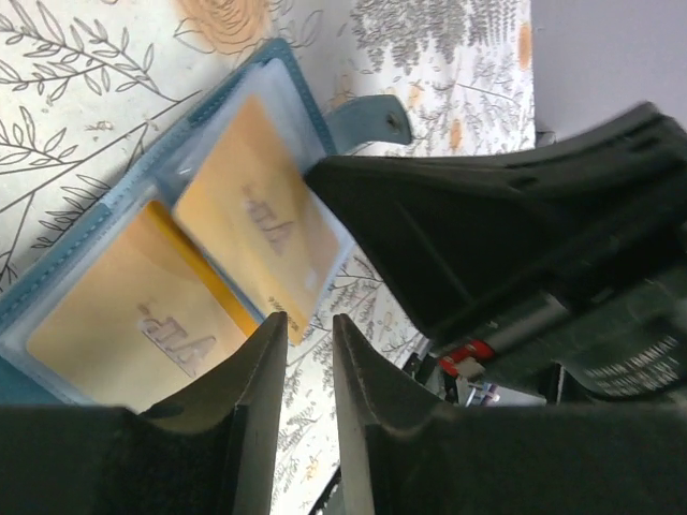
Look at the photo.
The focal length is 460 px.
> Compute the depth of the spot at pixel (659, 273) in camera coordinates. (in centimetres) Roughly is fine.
13 centimetres.
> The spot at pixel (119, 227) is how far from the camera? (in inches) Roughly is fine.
5 inches.
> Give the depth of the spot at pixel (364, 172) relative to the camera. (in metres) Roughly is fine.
0.17 metres.
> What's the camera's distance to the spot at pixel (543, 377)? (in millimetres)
323 millimetres.
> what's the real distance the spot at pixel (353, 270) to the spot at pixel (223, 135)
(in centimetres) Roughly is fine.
12 centimetres.
